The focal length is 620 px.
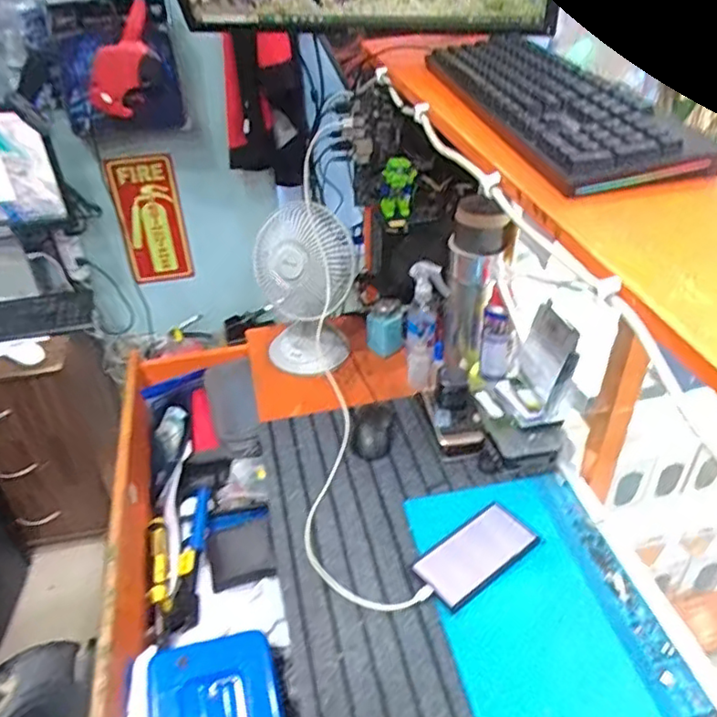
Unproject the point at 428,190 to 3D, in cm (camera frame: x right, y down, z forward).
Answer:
(12.4, -30.1, 111.0)

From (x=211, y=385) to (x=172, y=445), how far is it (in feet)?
0.467

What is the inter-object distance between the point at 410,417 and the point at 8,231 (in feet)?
3.676

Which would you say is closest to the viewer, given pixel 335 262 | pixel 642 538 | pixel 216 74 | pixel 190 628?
pixel 190 628

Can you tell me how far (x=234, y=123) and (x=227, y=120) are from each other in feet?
0.060

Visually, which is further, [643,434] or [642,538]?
[642,538]

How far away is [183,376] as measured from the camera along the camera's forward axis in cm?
127.6

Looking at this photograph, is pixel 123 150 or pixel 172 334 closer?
pixel 123 150

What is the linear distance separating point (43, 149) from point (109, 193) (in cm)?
21.3

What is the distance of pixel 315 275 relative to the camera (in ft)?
3.546

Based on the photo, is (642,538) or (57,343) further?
(57,343)

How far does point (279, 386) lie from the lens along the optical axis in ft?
3.840

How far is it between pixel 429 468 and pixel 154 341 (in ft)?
3.814

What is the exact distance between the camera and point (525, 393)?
94.2 cm

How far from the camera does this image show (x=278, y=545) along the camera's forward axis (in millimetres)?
881

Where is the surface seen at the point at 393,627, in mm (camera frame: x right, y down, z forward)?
(43, 330, 764)

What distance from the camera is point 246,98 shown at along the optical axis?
4.734 ft

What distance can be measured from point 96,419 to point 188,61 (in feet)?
3.138

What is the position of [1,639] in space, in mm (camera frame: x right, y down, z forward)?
(-898, 705, 1538)

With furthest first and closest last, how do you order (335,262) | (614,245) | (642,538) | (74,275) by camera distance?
(74,275)
(642,538)
(335,262)
(614,245)

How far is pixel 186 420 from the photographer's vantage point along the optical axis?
1271 millimetres

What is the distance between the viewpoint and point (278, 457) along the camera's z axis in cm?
102.0

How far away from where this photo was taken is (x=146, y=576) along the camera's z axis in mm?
1003
